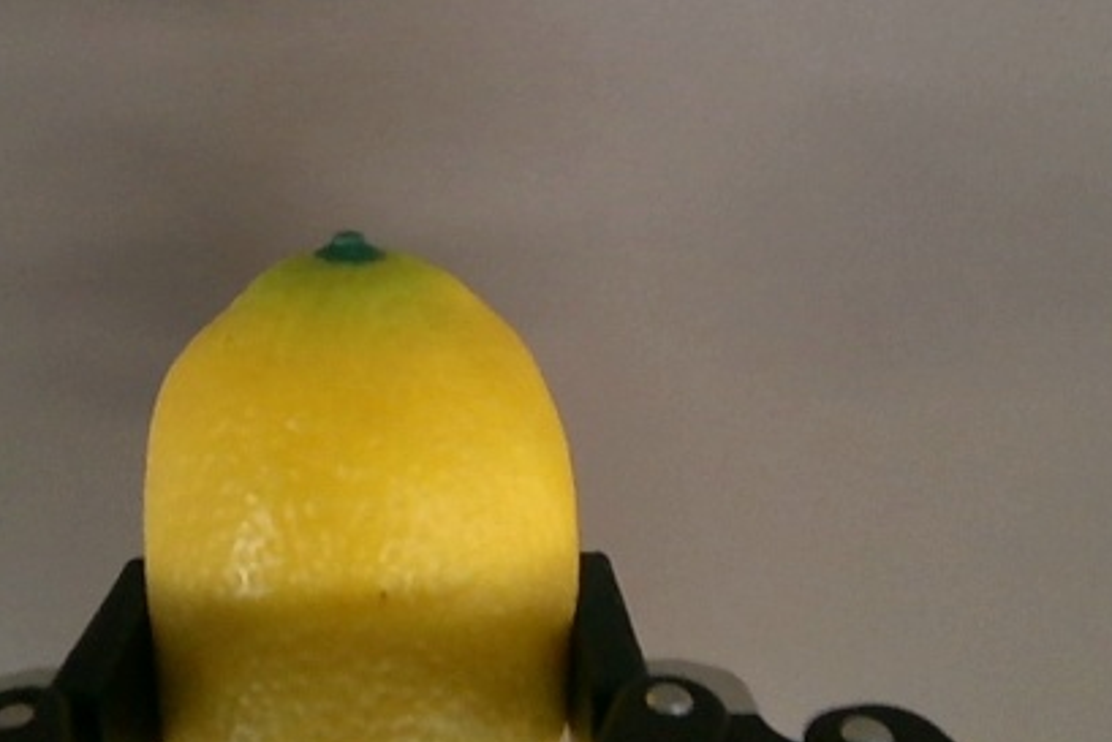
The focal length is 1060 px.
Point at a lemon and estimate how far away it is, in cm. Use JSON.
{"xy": [365, 547], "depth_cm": 12.3}
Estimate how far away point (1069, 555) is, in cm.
33.4
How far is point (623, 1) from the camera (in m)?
0.274
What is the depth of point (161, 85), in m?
0.285
